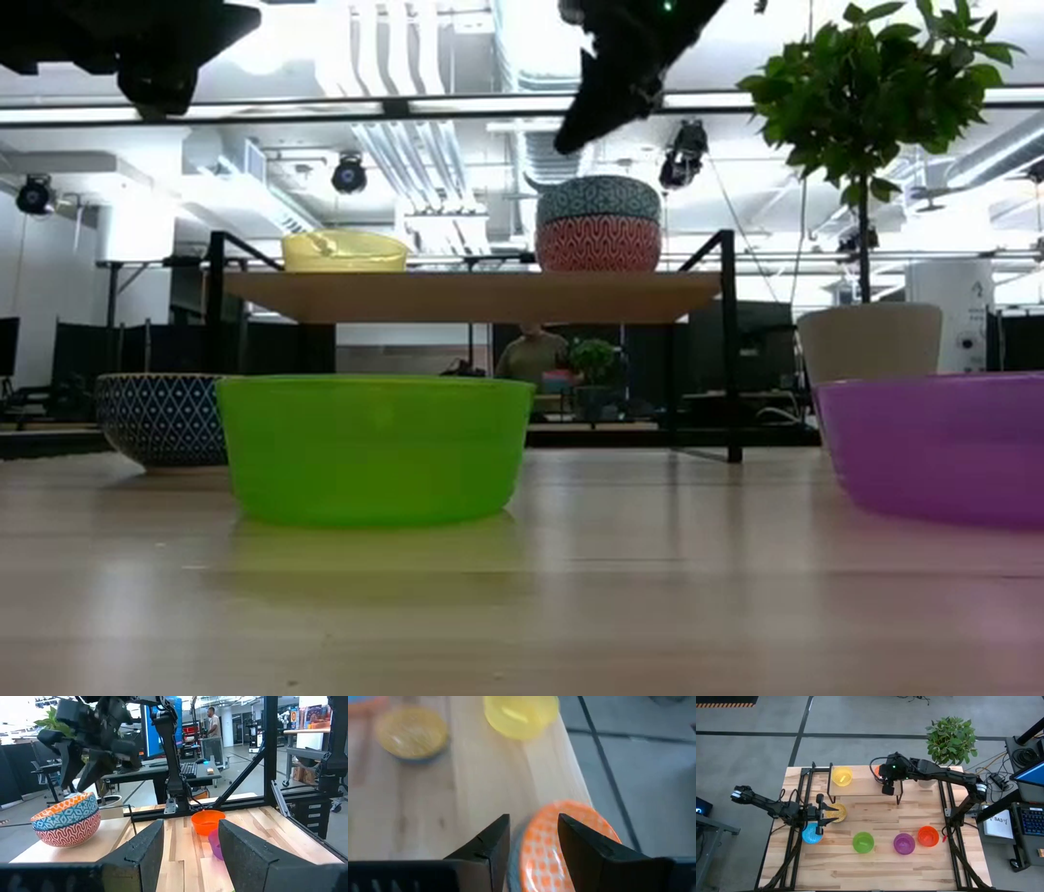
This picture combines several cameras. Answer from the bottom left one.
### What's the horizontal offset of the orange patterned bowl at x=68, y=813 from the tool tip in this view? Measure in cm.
19.8 cm to the left

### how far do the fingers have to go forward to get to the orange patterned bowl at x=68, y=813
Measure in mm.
approx. 179 mm

